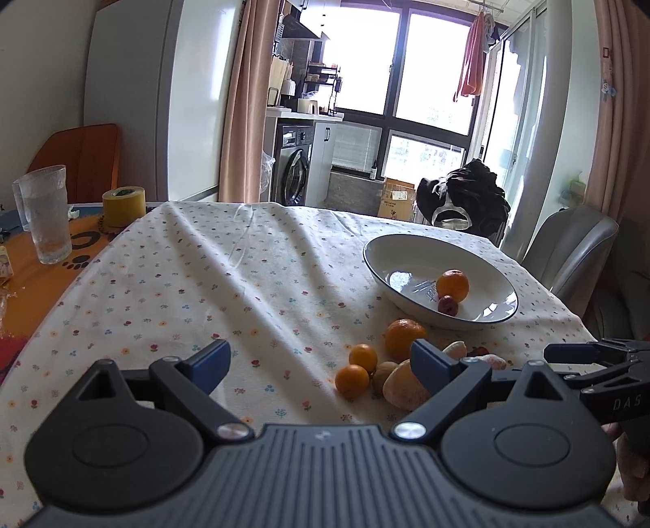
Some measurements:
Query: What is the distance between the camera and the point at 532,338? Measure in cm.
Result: 31.0 centimeters
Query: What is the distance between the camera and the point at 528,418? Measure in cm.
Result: 5.2 centimeters
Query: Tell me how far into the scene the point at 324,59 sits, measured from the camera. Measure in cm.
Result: 243.7 centimeters
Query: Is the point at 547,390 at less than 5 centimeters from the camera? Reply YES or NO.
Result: NO
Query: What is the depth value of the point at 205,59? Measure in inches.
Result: 32.2 inches
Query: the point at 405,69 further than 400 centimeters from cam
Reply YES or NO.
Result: NO
